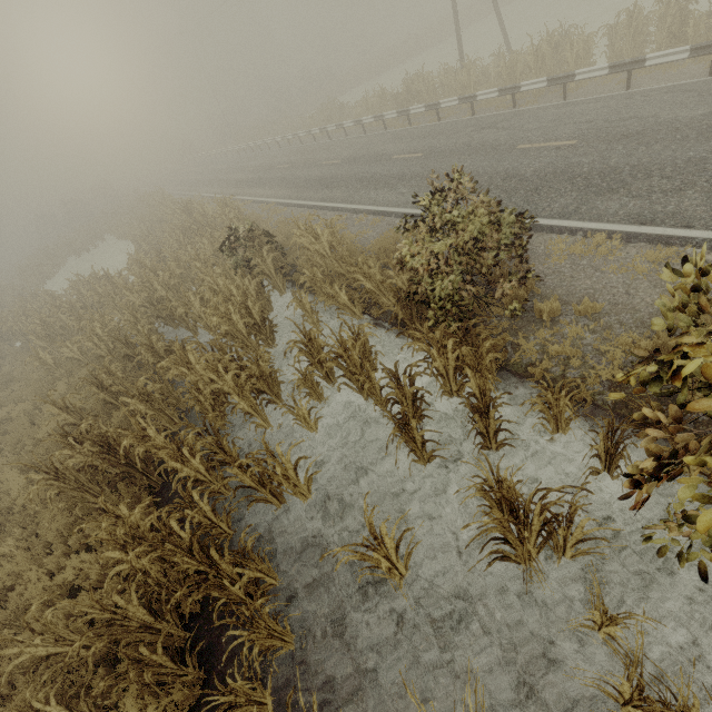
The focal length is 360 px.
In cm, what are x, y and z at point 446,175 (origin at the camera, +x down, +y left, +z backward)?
(-288, -144, -567)

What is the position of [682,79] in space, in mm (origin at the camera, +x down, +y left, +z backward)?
(-8239, -9731, -10609)

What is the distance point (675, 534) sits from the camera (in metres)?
3.07

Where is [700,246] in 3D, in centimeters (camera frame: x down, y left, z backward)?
(-185, -581, -601)

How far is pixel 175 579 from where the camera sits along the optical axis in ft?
17.4

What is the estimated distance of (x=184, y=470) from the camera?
19.0ft

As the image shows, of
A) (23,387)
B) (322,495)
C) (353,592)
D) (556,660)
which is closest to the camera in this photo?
(556,660)

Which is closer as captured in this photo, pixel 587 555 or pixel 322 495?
pixel 587 555

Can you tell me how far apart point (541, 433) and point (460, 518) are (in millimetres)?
1780

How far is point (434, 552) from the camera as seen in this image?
15.5 ft

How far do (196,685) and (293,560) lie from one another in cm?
173

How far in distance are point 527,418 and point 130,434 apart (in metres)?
6.52

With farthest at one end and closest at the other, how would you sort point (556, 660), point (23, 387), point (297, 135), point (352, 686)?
point (297, 135) > point (23, 387) > point (352, 686) > point (556, 660)

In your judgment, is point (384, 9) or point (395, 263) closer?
point (395, 263)

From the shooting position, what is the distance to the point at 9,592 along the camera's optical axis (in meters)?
6.32

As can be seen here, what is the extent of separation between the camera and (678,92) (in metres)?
9.70

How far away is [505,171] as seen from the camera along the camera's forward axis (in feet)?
33.7

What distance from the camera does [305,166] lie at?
67.7ft

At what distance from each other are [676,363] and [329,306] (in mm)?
8187

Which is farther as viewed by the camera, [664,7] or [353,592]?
[664,7]
